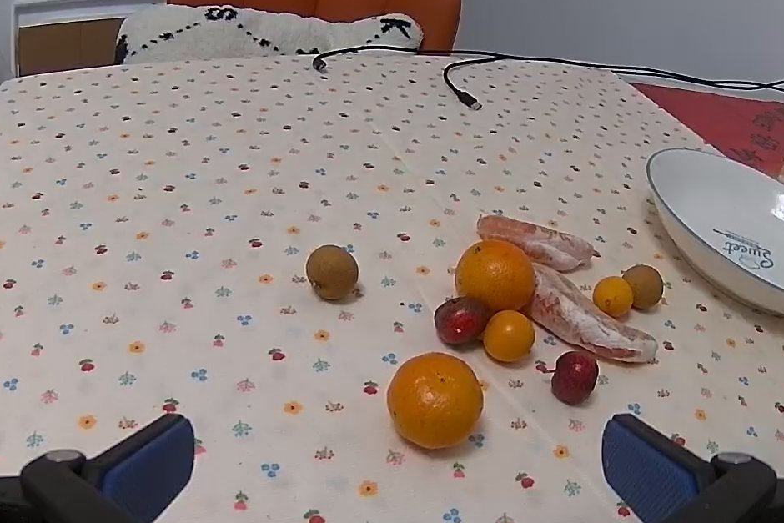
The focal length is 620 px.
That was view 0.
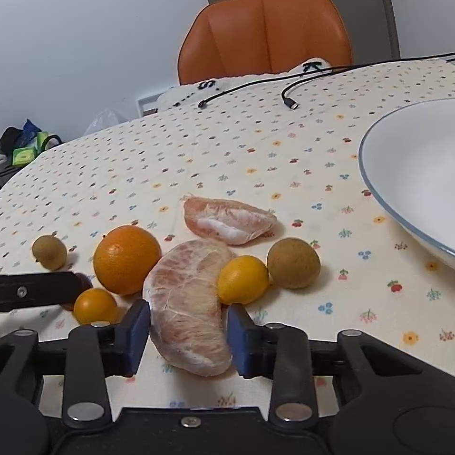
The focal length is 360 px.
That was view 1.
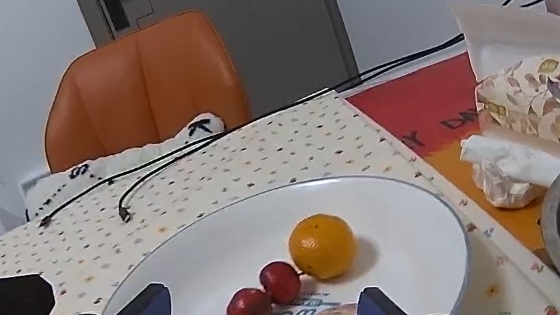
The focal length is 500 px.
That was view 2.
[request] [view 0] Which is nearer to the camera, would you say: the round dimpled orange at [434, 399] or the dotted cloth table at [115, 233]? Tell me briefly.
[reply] The closer one is the round dimpled orange.
